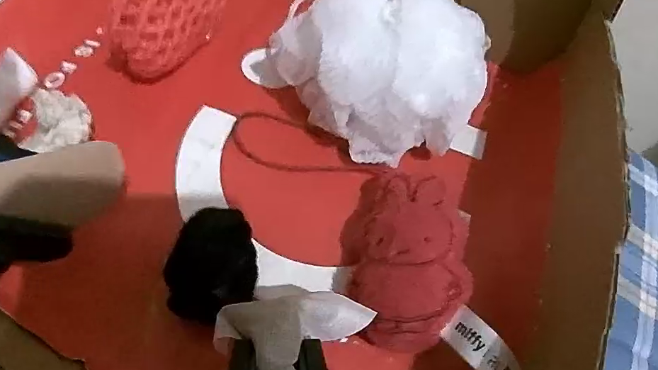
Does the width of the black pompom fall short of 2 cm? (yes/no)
No
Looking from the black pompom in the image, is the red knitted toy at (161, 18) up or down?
Up
